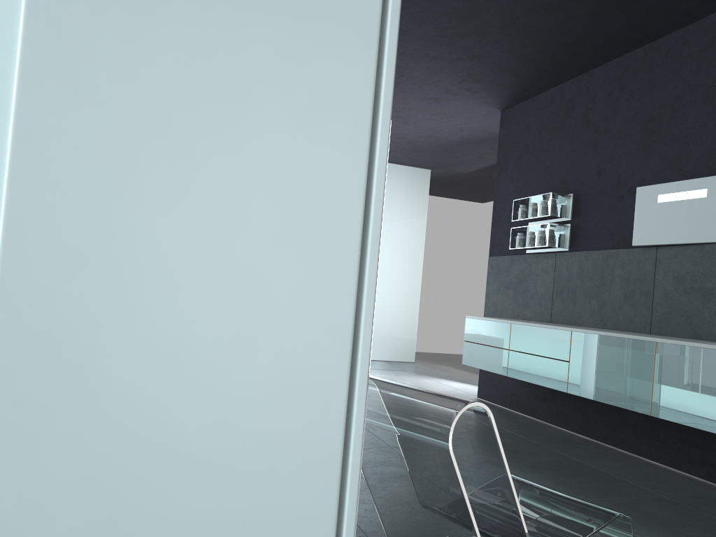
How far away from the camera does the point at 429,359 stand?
13.3m

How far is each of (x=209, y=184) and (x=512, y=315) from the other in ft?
23.4

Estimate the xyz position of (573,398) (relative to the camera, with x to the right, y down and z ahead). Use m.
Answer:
(2.21, 1.19, 6.34)

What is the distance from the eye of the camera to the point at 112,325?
2.09ft

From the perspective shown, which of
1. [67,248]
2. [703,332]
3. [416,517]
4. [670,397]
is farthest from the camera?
[703,332]

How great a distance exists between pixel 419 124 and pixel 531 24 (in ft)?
11.6

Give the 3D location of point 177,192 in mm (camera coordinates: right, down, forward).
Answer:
(-191, -95, 657)

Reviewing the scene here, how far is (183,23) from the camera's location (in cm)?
66

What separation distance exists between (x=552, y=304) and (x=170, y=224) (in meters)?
6.56

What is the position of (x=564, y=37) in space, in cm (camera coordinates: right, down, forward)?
(194, -230, 582)

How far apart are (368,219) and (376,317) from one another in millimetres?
11052

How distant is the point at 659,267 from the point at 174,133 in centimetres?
553

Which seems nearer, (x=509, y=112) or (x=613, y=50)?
(x=613, y=50)

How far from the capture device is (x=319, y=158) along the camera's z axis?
2.32 feet

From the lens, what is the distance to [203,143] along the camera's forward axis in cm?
67

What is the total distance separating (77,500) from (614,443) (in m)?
5.91

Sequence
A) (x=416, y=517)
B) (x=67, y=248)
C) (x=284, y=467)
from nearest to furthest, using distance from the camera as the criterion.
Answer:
(x=67, y=248)
(x=284, y=467)
(x=416, y=517)

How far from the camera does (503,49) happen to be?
621 centimetres

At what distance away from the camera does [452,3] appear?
5.35 m

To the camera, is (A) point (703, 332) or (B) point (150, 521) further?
(A) point (703, 332)

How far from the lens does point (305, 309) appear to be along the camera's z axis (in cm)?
70

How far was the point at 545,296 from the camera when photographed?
272 inches

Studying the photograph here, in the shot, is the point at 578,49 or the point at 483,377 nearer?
the point at 578,49
